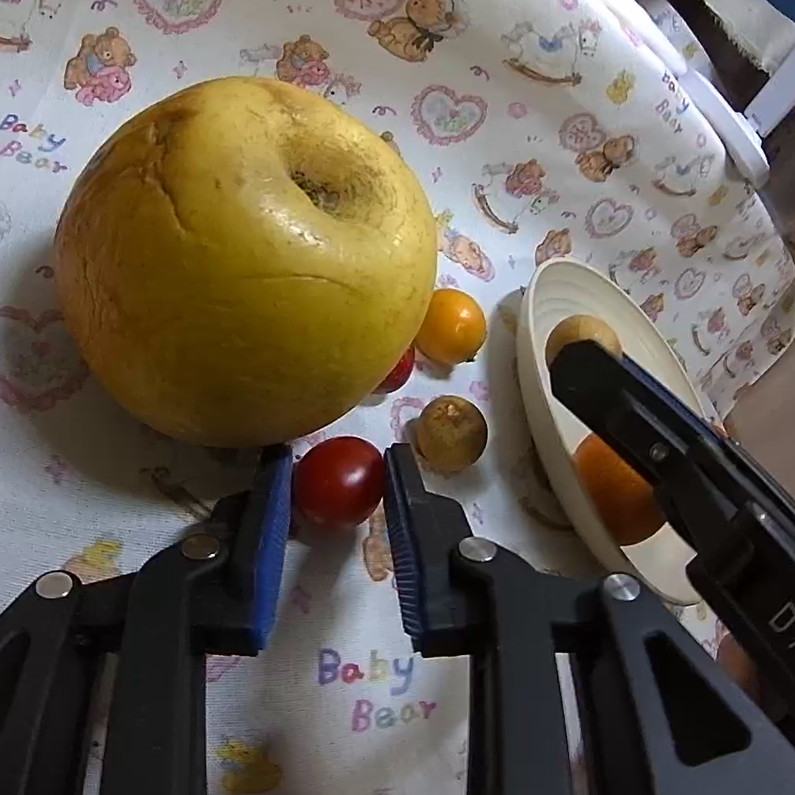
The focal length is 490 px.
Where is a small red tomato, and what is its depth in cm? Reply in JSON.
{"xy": [340, 475], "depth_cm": 11.5}
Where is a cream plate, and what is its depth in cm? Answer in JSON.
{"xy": [564, 286], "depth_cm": 24.7}
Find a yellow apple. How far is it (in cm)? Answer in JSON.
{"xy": [244, 269], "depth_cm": 7.8}
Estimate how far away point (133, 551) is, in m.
0.100
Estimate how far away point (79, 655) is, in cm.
5.7
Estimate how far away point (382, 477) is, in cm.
11.9
